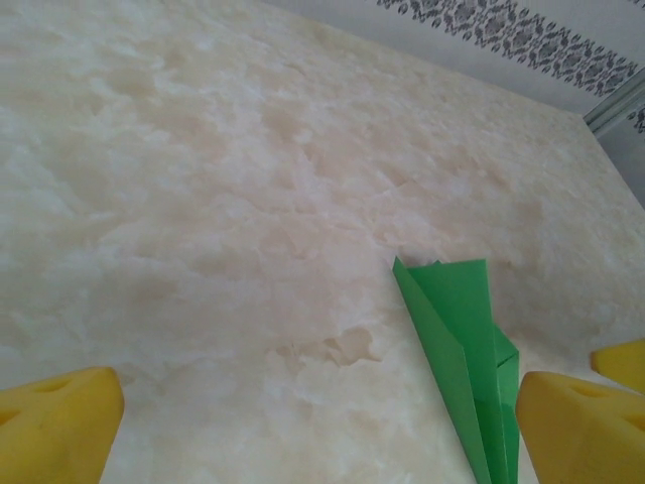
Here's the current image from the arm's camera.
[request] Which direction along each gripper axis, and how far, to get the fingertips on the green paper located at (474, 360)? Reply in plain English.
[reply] Measured from the fingertips in the tool frame, the green paper located at (474, 360) lies 110 mm to the right, 123 mm down and 146 mm forward.
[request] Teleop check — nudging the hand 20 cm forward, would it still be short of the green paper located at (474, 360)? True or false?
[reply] false
